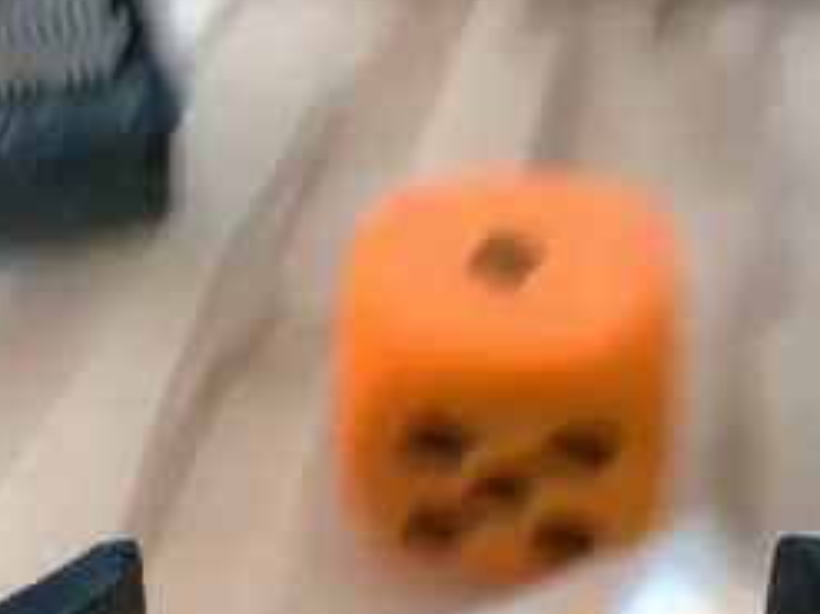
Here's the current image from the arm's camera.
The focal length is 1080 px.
Q1. Please work out how wide the orange dotted die at column 506, row 366 is. Measure in meters. Use a full sentence.
A1. For the orange dotted die at column 506, row 366, the width is 0.079 metres.

